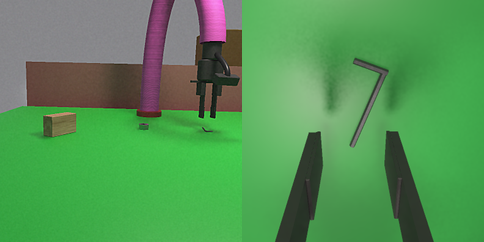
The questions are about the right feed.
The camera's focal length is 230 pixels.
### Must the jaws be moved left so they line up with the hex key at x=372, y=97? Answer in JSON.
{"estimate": false}

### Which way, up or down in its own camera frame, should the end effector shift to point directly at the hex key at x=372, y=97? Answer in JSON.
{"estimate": "up"}

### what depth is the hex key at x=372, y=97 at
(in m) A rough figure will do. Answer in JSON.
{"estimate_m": 0.14}

